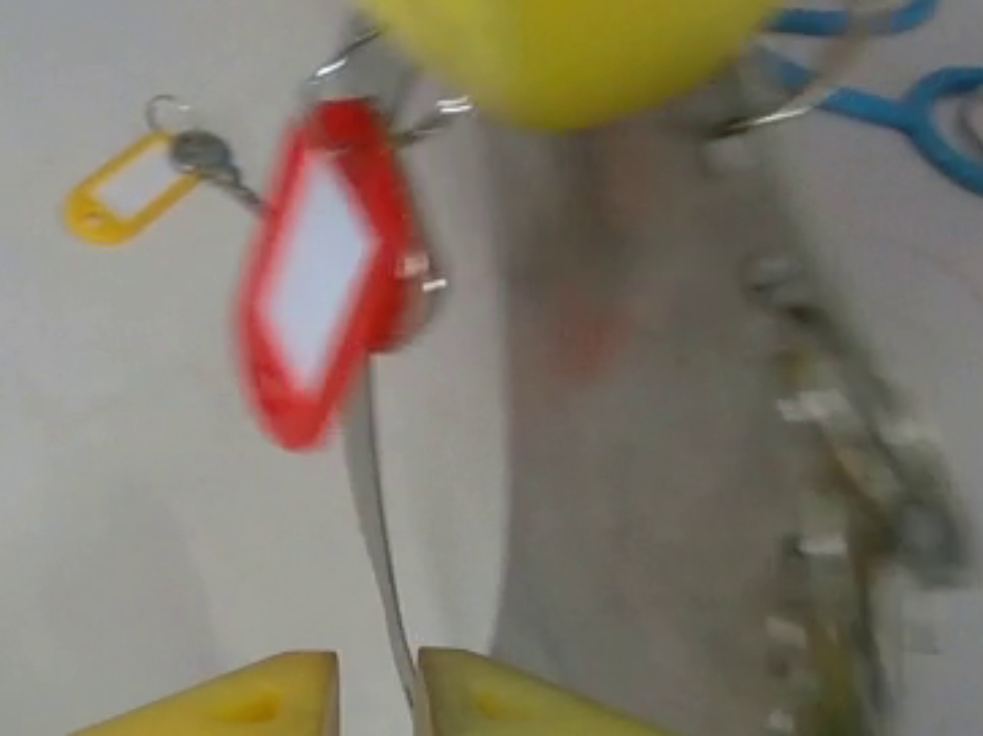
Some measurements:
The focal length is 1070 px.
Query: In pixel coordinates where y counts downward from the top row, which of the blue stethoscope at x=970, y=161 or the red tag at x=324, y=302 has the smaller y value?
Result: the blue stethoscope
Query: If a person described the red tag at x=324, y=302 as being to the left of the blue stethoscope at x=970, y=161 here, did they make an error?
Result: no
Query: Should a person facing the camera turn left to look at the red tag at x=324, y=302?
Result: no
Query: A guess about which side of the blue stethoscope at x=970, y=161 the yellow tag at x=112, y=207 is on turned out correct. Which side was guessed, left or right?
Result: left
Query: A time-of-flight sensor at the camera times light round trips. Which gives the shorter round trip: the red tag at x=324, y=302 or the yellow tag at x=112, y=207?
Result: the red tag
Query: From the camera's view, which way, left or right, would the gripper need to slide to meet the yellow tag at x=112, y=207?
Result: left
